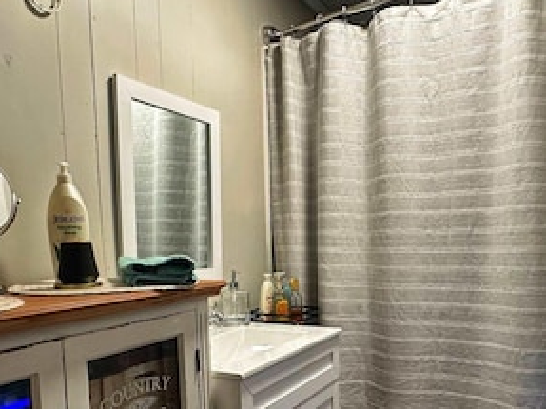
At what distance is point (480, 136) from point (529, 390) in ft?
2.89

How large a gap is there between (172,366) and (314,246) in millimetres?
1105

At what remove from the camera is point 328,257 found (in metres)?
1.98

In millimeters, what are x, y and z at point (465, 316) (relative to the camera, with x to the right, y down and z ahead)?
(688, 404, 1707)

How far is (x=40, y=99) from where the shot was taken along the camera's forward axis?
132 centimetres

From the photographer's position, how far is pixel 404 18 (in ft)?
6.36

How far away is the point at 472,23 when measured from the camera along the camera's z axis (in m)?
1.81

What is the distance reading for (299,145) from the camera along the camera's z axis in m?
2.14

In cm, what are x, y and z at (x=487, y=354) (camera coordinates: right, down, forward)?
(75, 53, 164)

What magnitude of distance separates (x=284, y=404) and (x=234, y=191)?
916 mm

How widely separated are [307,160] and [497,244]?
85cm

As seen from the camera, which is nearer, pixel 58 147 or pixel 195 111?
pixel 58 147

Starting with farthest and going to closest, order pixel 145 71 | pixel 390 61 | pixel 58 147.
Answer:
pixel 390 61, pixel 145 71, pixel 58 147

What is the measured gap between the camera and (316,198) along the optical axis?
2.10 meters

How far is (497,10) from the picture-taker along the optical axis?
69.4 inches

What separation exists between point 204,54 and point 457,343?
4.49ft

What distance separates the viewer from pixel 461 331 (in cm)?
171

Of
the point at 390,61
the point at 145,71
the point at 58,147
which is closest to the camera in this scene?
the point at 58,147

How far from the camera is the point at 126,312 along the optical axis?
100cm

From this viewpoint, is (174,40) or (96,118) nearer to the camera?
(96,118)

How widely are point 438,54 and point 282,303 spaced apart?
1.08m

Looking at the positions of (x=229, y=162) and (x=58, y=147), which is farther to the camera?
(x=229, y=162)

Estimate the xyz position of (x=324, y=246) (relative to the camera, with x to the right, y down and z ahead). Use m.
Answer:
(0.21, 0.18, 1.99)
